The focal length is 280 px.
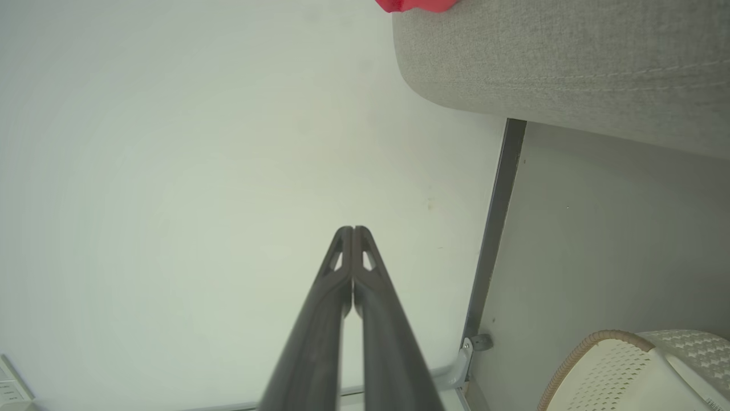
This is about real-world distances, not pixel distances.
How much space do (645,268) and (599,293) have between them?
0.323ft

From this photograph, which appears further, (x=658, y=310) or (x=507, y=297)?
(x=507, y=297)

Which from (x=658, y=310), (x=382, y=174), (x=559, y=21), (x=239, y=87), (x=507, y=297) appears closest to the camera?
(x=559, y=21)

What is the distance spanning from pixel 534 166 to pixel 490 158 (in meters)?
0.095

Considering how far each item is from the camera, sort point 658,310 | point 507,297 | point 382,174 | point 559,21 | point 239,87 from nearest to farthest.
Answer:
point 559,21 < point 658,310 < point 239,87 < point 382,174 < point 507,297

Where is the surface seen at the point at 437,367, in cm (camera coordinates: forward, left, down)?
(98.1, -25.3, 50.3)

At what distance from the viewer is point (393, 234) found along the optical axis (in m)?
0.705

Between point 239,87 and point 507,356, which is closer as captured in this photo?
point 239,87

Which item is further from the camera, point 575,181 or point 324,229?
point 324,229

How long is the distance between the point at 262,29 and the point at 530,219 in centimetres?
67.7

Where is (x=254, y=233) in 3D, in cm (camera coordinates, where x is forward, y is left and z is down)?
(64.0, 26.0, 1.5)

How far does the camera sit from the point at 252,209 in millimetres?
614

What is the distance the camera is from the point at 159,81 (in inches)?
18.54

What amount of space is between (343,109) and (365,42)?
122 mm

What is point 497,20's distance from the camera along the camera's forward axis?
0.628ft

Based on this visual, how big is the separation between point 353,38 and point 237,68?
0.704 feet

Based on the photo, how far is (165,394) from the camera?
2.647ft

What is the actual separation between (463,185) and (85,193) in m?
0.806

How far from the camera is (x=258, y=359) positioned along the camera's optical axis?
82.8 cm

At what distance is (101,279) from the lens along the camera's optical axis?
0.605 m

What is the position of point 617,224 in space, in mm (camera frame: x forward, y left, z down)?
(449, -419, -3)

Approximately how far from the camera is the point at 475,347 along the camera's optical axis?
0.851 meters

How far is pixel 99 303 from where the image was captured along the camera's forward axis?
631 millimetres
